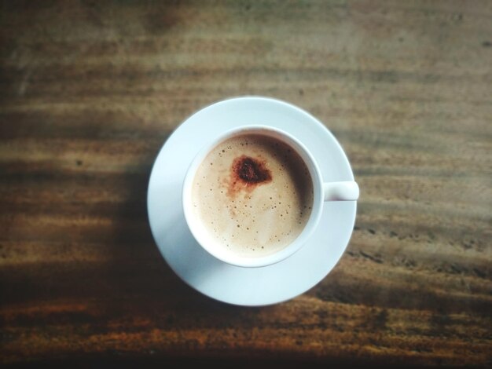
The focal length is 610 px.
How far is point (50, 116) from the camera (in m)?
0.480
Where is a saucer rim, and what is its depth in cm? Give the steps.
Location: (196, 151)
Edge pixels: (214, 299), (279, 100)
Size in pixels = √((279 - 214)² + (299 - 100)²) = 209 px
True size ≈ 14.7 cm
Distance from the camera = focal length × true size / size in pixels = 610 × 14.7 / 209 = 42.9 cm
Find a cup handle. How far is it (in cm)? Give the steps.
Location: (341, 191)
Edge pixels: (323, 191), (358, 191)
Size in pixels = 358 - 323 = 35 px
True size ≈ 2.3 cm
Distance from the camera = focal length × true size / size in pixels = 610 × 2.3 / 35 = 40.1 cm
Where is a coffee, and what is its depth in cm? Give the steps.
Location: (253, 195)
Edge pixels: (229, 138), (275, 251)
Size in pixels = √((275 - 229)² + (251 - 138)²) = 122 px
True size ≈ 8.3 cm
Distance from the camera = focal length × true size / size in pixels = 610 × 8.3 / 122 = 41.5 cm
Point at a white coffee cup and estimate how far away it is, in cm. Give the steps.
Location: (311, 222)
Edge pixels: (185, 219), (354, 181)
Size in pixels = √((354 - 185)² + (219 - 181)²) = 173 px
True size ≈ 11.1 cm
Distance from the camera = focal length × true size / size in pixels = 610 × 11.1 / 173 = 39.1 cm
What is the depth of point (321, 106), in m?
0.474
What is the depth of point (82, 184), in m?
0.474
